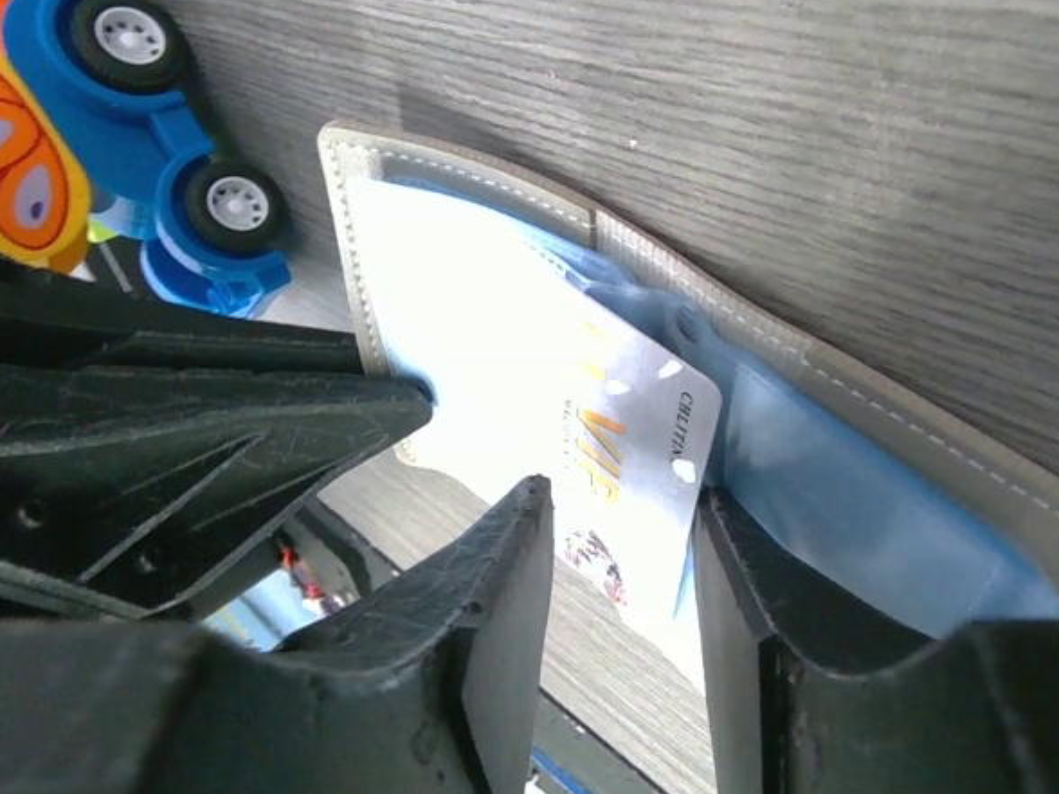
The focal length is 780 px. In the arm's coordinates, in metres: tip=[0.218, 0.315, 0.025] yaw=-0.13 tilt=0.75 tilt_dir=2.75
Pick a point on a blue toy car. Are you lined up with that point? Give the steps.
Blue toy car: pixel (96, 44)
Going straight down, the gripper lands at: (639, 486)
Offset right in the image ~ -0.171 m
Offset up in the image ~ 0.054 m
Image right, in the arm's axes = (cos(yaw), sin(yaw)) = (cos(-0.13), sin(-0.13)) = (0.992, -0.130)
Image up, in the arm's axes = (-sin(yaw), cos(yaw)) = (0.130, 0.992)
Move = offset right * image right + offset up * image up = -0.171 * (0.992, -0.130) + 0.054 * (0.130, 0.992) = (-0.163, 0.076) m
Target = tip + move = (0.218, 0.315) + (-0.163, 0.076) = (0.055, 0.391) m
Length of the move = sqrt((-0.163)**2 + 0.076**2) = 0.180 m
Lined up (within 0.02 m)? 0.180 >= 0.02, so no
